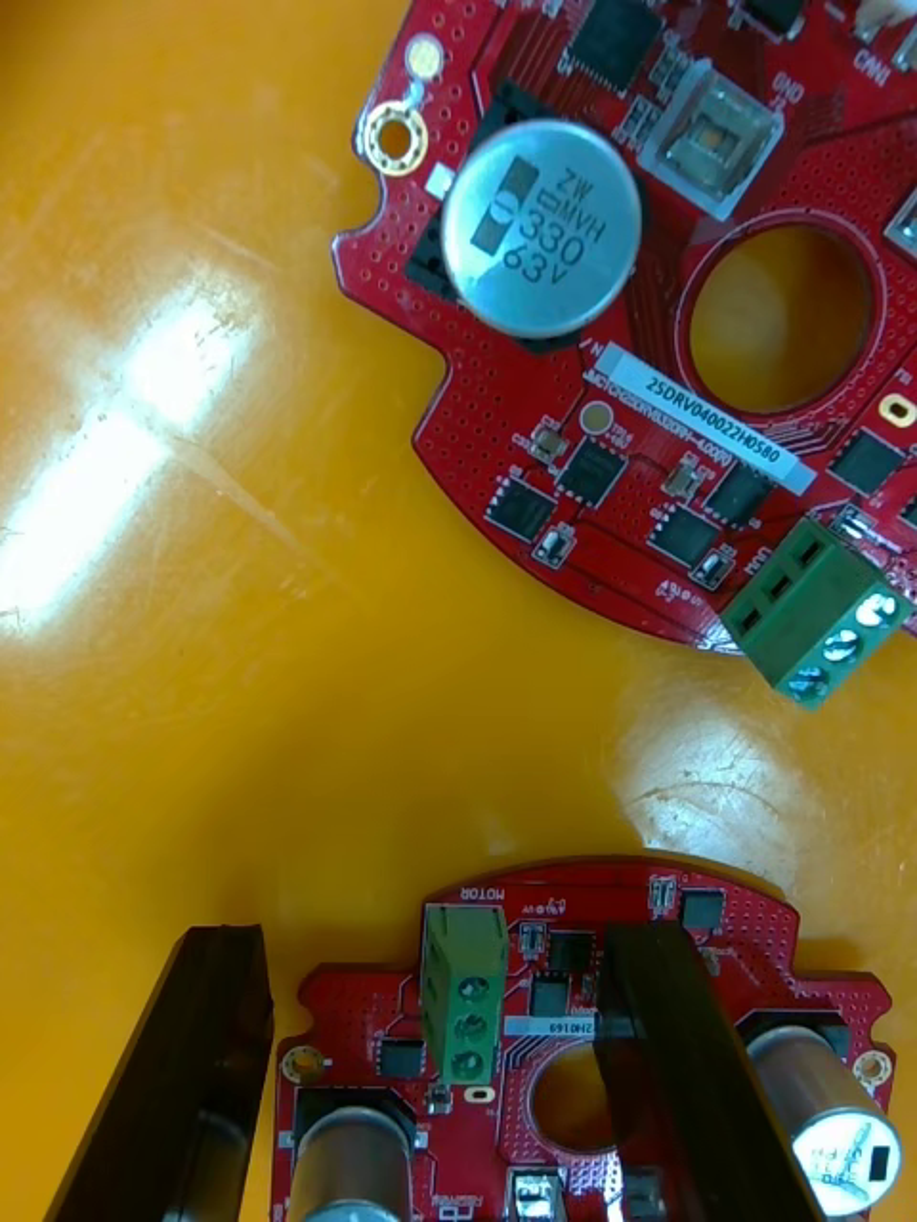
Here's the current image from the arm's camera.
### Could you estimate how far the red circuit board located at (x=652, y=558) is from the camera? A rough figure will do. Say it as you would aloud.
nine centimetres

